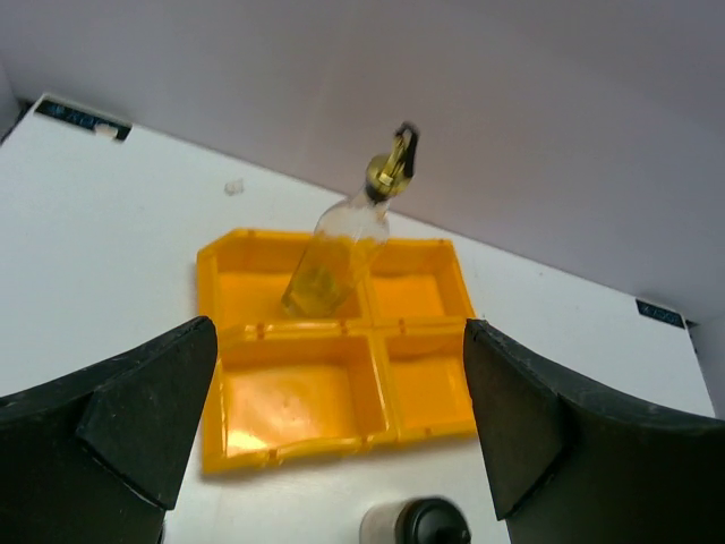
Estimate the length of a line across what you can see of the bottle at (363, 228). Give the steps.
True span: about 5.9 cm
Opposite edges: (332, 207), (384, 242)
Apparent span = sqrt((384 - 332)^2 + (242 - 207)^2) = 63 px
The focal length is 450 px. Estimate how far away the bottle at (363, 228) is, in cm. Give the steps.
Distance = focal length * true span / apparent span = 450 * 5.9 / 63 = 42.1 cm
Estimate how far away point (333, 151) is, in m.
0.606
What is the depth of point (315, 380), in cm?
51.4
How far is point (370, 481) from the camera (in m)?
0.483
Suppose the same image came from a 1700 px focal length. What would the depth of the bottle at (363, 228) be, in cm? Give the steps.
Distance = focal length * true span / apparent span = 1700 * 5.9 / 63 = 159.2 cm
